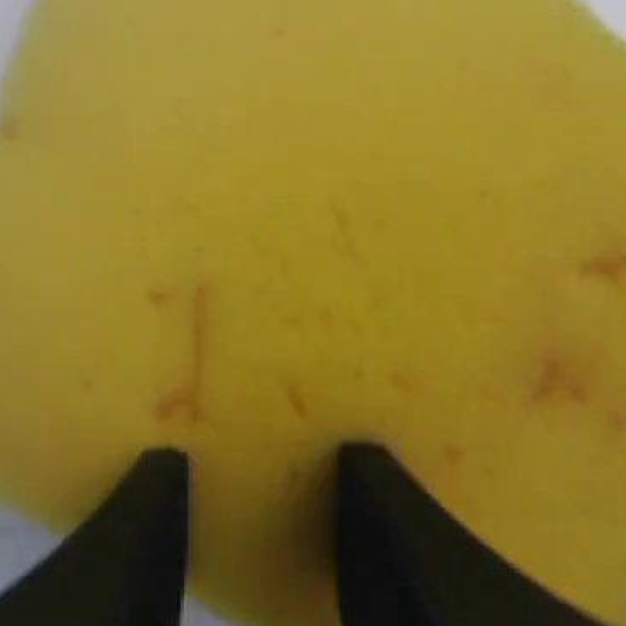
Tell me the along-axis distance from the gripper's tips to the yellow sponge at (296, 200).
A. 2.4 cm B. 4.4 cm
A.
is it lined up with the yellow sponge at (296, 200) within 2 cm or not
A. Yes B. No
B.
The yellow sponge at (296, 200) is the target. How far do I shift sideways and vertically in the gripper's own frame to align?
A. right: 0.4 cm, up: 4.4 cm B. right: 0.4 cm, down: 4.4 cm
A.
